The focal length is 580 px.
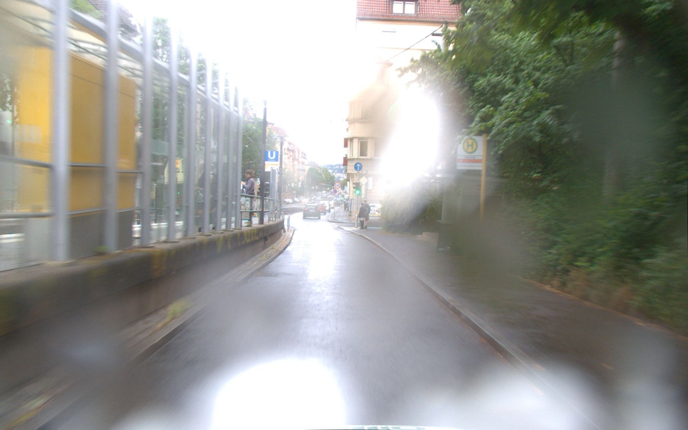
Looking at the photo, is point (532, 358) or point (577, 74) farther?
point (577, 74)

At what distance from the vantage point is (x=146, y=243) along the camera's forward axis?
7.77 metres

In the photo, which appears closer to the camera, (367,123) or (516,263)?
(516,263)

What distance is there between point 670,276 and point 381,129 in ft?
146

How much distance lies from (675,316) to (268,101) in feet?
49.0

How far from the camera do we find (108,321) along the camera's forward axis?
6139mm

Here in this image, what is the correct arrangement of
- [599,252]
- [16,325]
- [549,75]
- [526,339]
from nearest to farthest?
[16,325] < [526,339] < [599,252] < [549,75]

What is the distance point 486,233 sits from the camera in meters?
16.5

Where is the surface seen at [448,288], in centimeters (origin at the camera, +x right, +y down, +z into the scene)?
(182, 135, 1064)

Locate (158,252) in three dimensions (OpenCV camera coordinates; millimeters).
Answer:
(-2484, 507, 7505)

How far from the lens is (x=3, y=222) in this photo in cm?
499

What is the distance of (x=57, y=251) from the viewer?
5354mm

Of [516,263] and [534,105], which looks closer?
[516,263]

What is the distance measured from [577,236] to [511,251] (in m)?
3.67

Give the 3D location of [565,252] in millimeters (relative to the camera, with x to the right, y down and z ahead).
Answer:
(4078, 739, 10934)

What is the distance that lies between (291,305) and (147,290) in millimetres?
2413

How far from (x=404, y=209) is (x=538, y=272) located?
1998cm

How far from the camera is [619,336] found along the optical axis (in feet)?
22.0

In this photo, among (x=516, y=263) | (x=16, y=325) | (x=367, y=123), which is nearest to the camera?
(x=16, y=325)

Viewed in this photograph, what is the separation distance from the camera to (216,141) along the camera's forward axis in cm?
1231

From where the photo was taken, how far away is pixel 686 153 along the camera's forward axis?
27.6ft

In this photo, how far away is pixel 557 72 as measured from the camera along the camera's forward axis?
15.6 metres

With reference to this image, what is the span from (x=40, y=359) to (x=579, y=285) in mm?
8337
